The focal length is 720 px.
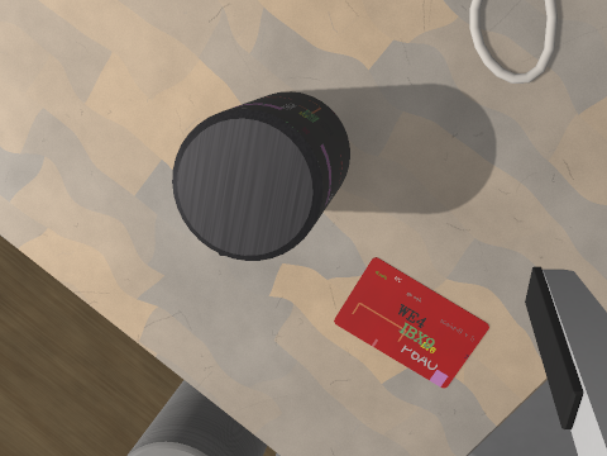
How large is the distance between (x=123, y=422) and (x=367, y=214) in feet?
2.02

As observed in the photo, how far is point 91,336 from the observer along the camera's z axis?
1.03 m

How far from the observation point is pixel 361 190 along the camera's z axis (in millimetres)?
441

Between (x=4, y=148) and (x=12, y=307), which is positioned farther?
(x=12, y=307)

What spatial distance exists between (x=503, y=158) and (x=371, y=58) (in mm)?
98

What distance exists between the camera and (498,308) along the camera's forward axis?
1.456 ft

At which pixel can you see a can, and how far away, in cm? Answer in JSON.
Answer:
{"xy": [261, 174], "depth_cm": 33.5}

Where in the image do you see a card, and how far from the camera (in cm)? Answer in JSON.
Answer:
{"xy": [410, 323], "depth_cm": 45.7}

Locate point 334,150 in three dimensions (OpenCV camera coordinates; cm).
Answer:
(1.6, -4.1, 37.8)

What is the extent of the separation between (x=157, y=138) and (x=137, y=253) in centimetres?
8.0

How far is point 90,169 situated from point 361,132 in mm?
179

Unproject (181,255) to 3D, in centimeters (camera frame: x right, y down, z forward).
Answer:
(-8.0, 1.8, 47.5)

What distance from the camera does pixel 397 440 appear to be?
1.578 ft

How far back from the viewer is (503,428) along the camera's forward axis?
4.291 ft

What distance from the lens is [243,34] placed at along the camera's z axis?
1.410 ft

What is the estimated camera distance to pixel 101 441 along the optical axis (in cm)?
88.3

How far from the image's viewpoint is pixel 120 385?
984 mm
